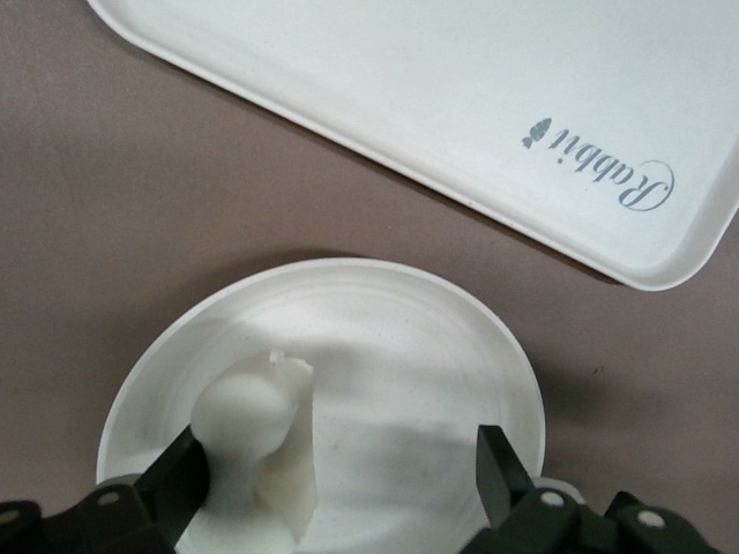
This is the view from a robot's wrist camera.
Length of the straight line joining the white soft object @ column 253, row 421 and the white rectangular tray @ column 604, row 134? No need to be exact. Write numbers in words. Nineteen centimetres.
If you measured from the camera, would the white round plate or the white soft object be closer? The white soft object.
